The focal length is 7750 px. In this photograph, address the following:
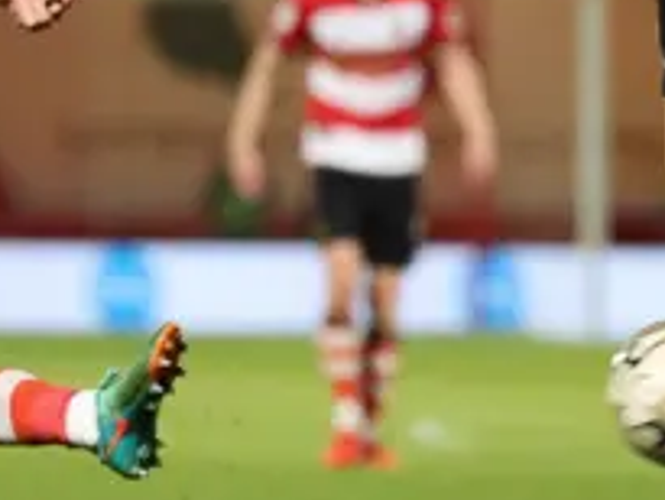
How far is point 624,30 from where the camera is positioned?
59.9m

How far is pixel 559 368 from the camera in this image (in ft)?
143

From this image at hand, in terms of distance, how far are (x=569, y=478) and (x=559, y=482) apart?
1.04 feet

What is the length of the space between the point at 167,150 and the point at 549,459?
2497 centimetres

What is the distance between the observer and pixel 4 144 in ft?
182

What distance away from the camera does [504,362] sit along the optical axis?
44.8 metres

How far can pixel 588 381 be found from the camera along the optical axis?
41036mm

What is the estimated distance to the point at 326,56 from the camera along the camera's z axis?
3116 centimetres

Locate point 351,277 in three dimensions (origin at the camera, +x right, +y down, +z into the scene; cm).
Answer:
(8, 11, 3069)

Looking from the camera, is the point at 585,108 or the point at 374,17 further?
the point at 585,108

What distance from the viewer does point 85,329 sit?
166ft

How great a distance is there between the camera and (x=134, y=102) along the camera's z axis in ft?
184

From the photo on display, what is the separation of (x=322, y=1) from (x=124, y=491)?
173 inches

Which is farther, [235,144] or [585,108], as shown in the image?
[585,108]

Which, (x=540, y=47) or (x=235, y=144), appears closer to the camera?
(x=235, y=144)

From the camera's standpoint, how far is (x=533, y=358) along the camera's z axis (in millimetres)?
45598

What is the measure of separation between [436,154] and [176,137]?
6.16ft

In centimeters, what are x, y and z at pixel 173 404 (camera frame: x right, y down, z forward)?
(-73, 71, 3569)

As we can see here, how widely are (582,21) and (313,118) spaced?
21.9 meters

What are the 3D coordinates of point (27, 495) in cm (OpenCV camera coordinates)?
(-105, 85, 2678)

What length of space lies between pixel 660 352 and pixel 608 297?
37010mm
